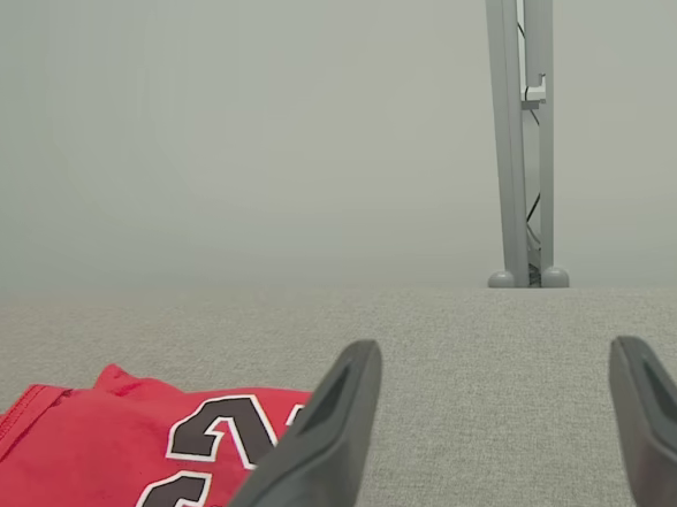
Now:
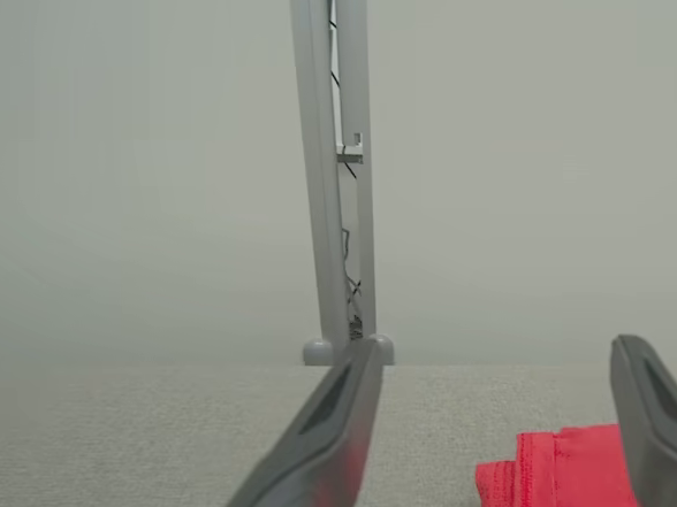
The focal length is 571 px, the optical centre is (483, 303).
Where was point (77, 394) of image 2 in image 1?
[344, 308]
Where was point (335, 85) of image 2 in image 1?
[520, 35]
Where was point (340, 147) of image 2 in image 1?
[524, 93]
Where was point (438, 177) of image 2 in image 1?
[616, 114]
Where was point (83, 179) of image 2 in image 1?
[309, 137]
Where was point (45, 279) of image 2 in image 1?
[280, 225]
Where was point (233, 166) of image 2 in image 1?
[430, 117]
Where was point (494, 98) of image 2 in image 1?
[675, 29]
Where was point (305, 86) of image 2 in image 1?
[494, 36]
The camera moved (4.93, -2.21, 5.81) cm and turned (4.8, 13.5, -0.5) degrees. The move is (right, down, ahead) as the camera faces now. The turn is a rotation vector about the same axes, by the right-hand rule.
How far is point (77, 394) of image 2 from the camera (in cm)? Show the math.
In image 1: (344, 308)
Lens distortion: small
With the camera's turn undone = (344, 308) rotated by (-4.8, -13.5, 0.5) degrees = (188, 357)
Disparity in x = 188 - 77 = 111 px
Pixels from centre = 188 - 483 = -295 px
Depth = (focal length * move right - pixels from centre * move ahead) / disparity = (571 * 4.93 - (-295) * 5.81) / 111 = (2815.03 - (-1713.95)) / 111 = 4528.98 / 111 = 40.8 cm
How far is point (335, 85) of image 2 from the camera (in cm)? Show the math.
In image 1: (520, 35)
Lens distortion: small
With the camera's turn undone = (520, 35) rotated by (-4.8, -13.5, 0.5) degrees = (388, 88)
Disparity in x = 388 - 335 = 53 px
Pixels from centre = 388 - 483 = -95 px
Depth = (focal length * move right - pixels from centre * move ahead) / disparity = (571 * 4.93 - (-95) * 5.81) / 53 = (2815.03 - (-551.95)) / 53 = 3366.98 / 53 = 63.5 cm
